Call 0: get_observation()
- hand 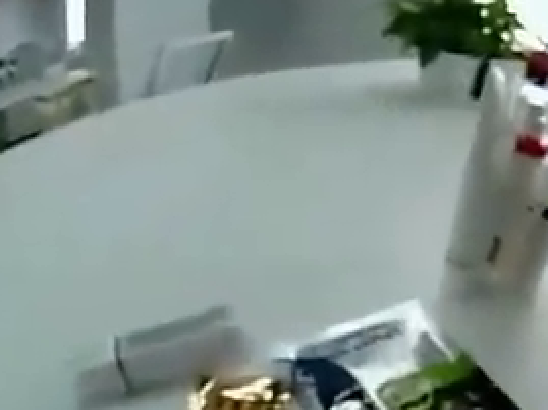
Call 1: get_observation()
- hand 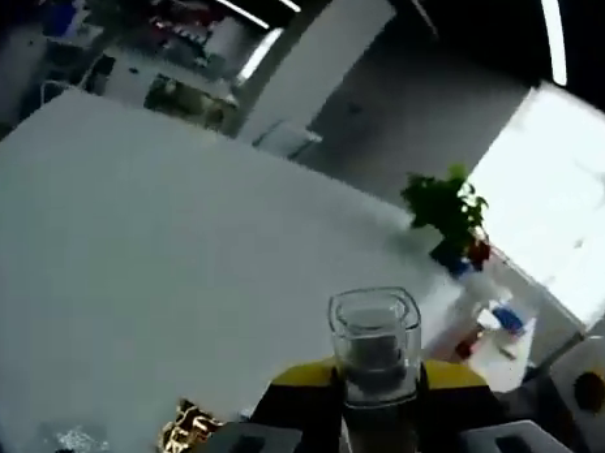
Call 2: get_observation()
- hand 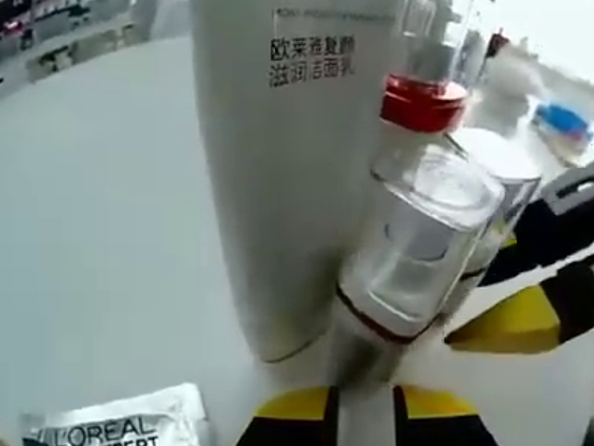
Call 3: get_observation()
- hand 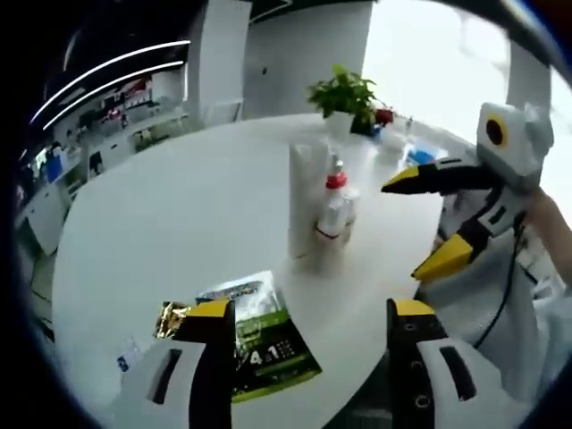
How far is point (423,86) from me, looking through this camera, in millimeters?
1446
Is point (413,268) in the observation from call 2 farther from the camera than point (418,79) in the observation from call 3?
No
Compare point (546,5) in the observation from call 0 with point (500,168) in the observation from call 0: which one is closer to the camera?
point (500,168) in the observation from call 0
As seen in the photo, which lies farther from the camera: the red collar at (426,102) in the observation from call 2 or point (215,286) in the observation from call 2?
point (215,286) in the observation from call 2
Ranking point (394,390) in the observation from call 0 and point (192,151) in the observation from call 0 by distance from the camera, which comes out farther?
point (192,151) in the observation from call 0
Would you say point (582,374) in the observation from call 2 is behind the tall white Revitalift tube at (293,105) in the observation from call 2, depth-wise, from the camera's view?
Yes
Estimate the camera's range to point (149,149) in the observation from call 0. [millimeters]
686
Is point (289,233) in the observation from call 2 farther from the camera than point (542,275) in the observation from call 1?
No
